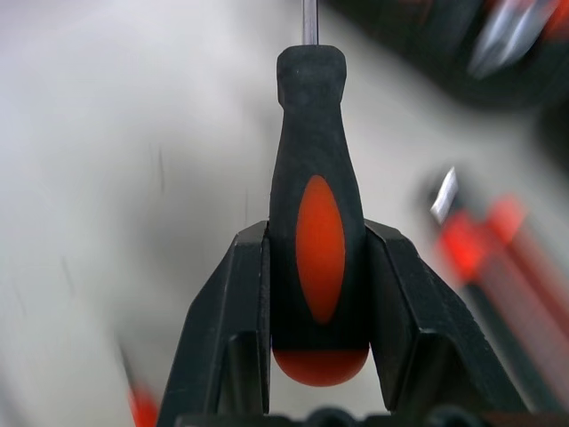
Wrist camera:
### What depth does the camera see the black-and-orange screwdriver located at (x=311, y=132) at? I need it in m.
0.08 m or so.

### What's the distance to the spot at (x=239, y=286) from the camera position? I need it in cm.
Roughly 6 cm.

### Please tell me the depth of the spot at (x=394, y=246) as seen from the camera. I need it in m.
It's about 0.07 m away.

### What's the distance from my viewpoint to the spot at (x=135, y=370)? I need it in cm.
I'd say 10 cm.

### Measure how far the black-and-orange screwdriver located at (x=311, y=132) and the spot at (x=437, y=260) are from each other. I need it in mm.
Straight line: 64 mm.

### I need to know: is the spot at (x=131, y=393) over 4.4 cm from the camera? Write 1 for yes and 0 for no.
1

